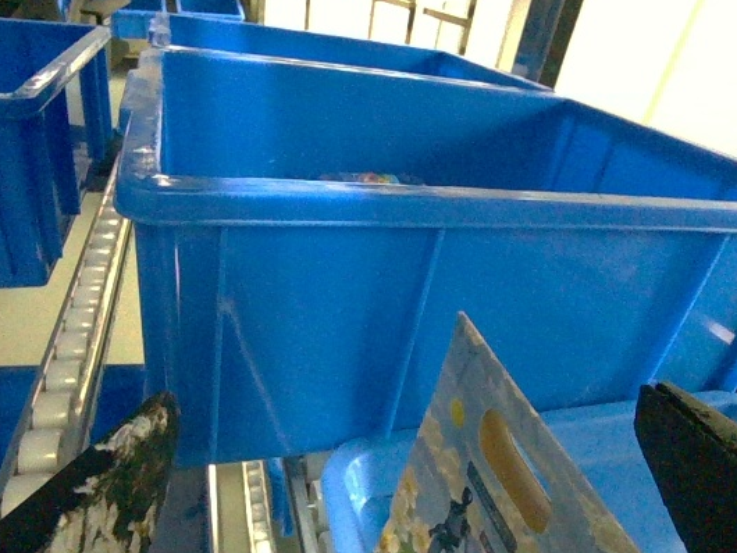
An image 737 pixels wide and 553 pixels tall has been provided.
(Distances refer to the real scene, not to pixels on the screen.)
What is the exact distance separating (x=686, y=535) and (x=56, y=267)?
59.2 centimetres

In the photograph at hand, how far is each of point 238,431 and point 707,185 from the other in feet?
1.437

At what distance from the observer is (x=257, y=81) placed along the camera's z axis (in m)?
0.537

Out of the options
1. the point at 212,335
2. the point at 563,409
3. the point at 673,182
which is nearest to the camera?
the point at 212,335

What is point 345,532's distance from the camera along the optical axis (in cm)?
27.2

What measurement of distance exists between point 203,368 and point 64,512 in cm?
20.3

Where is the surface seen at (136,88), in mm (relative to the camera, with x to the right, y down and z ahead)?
(-142, -116, 344)

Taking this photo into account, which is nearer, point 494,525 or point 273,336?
point 494,525

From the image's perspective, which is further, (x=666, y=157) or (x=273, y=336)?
(x=666, y=157)

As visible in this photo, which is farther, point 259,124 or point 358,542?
point 259,124

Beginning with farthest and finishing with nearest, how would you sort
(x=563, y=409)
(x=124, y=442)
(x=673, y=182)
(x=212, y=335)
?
(x=673, y=182) → (x=563, y=409) → (x=212, y=335) → (x=124, y=442)

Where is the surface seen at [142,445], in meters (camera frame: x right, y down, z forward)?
(-0.034, 0.025, 0.083)

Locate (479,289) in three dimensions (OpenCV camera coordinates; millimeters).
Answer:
(57, 7, 294)

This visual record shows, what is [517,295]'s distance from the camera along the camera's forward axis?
306 mm

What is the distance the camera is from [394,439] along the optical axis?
0.328m

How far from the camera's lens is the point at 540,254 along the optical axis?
29.6 centimetres

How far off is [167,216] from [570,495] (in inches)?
6.65

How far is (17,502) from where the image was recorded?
1.019ft

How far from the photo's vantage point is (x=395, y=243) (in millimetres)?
261

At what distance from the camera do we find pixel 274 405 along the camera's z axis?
0.294 metres

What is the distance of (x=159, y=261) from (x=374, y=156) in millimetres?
417

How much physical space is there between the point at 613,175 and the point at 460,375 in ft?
1.505

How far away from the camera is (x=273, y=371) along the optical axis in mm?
282
